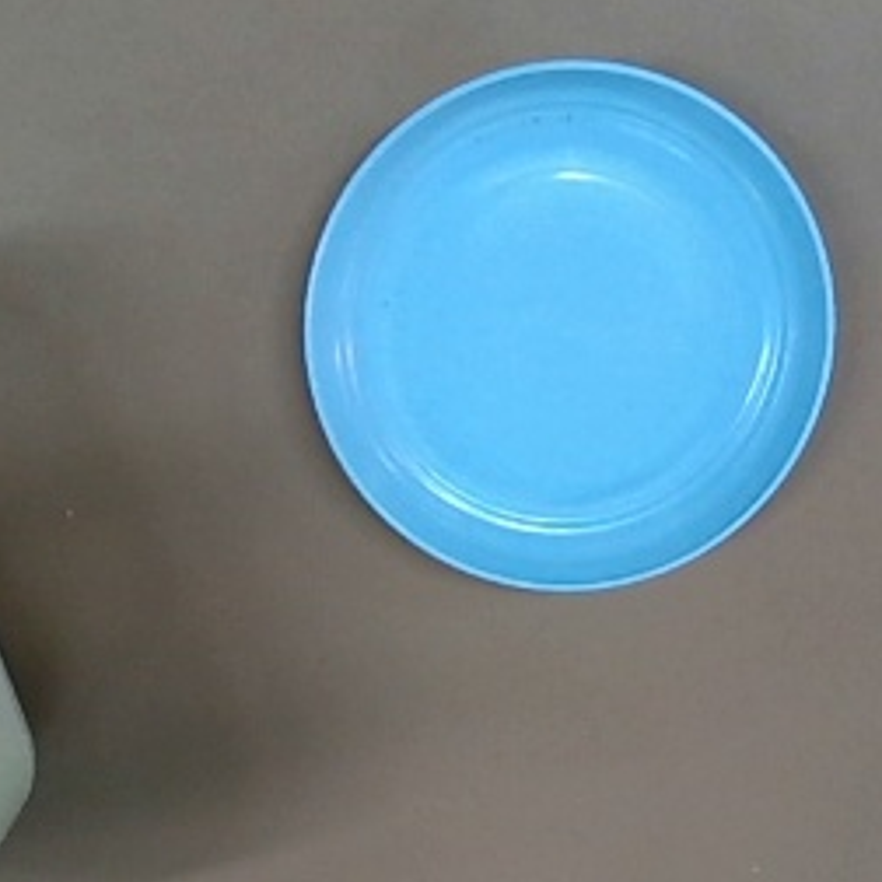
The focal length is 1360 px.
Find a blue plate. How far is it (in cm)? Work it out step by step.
Location: (572, 274)
Endpoints: (452, 561), (689, 88)
Size in the image = √((689 - 452)² + (561 - 88)²) = 529 px
True size ≈ 19.8 cm
Distance from the camera = focal length · true size / size in the image = 1360 · 19.8 / 529 = 50.9 cm
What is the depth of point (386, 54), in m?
0.494
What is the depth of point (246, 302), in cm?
51.9
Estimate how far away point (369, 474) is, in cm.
52.4
